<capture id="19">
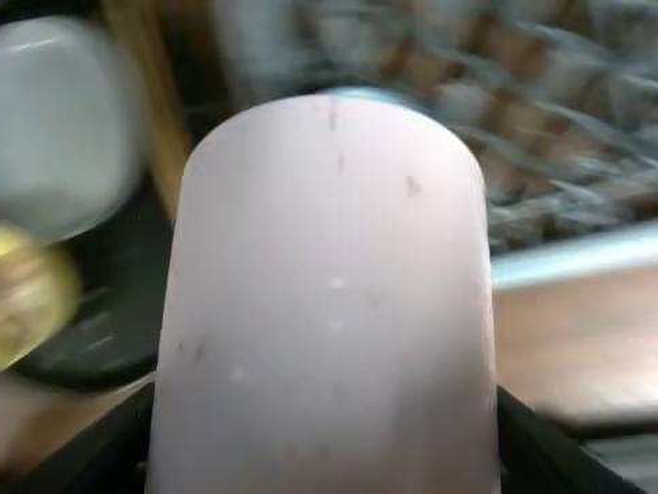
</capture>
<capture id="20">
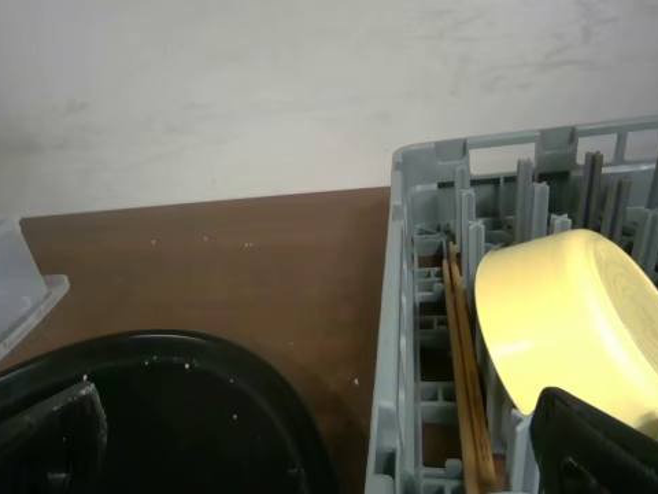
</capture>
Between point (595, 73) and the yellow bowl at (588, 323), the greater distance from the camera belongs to point (595, 73).
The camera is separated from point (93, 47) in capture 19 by 35.6 centimeters.
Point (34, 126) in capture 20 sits 68.0 centimeters from the camera.
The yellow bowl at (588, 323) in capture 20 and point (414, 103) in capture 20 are 42.8 centimeters apart.
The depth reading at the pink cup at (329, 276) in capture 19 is 6.2 centimeters.
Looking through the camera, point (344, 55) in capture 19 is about 31.7 centimeters away.
